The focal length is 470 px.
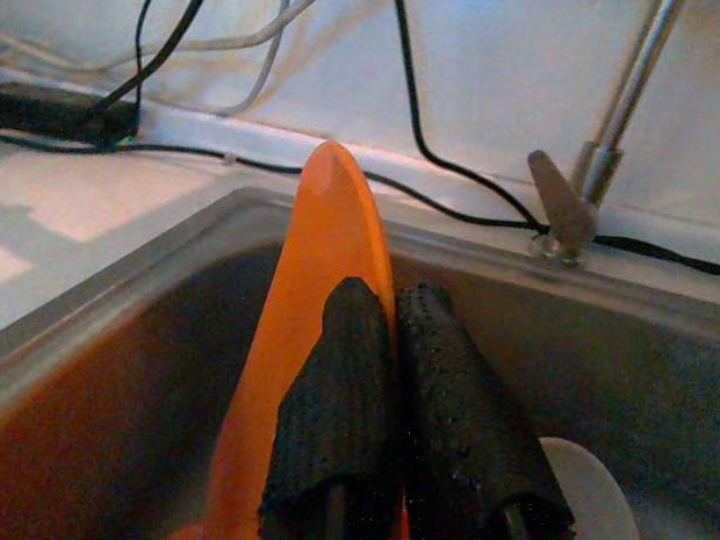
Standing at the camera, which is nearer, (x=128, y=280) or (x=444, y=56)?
(x=128, y=280)

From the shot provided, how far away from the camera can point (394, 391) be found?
0.067 metres

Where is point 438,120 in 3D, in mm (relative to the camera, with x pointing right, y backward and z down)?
(69, -405, -132)

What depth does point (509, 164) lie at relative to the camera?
1.339 ft

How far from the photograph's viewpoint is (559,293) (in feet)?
1.130

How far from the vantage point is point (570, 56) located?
1.167ft

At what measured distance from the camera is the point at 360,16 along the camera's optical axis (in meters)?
0.380

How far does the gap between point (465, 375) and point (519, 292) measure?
302mm

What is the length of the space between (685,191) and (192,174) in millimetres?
430

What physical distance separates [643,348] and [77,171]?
1.550ft

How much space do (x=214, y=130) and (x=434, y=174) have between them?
222mm

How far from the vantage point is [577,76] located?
36.0 cm

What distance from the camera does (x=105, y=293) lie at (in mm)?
251

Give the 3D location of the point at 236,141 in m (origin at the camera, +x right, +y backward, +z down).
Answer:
(-0.122, -0.453, -0.127)

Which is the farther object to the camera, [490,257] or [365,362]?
[490,257]

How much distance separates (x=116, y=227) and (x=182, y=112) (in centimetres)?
19.0

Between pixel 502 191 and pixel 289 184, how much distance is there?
0.189 meters

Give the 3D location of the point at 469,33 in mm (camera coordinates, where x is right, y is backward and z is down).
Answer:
(88, -367, -190)

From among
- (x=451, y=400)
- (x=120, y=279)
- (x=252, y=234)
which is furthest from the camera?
(x=252, y=234)

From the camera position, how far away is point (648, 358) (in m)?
0.344

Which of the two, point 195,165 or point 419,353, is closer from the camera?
point 419,353

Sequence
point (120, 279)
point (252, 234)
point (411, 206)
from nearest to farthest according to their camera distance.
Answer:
point (120, 279), point (252, 234), point (411, 206)

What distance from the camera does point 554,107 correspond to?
0.376 metres
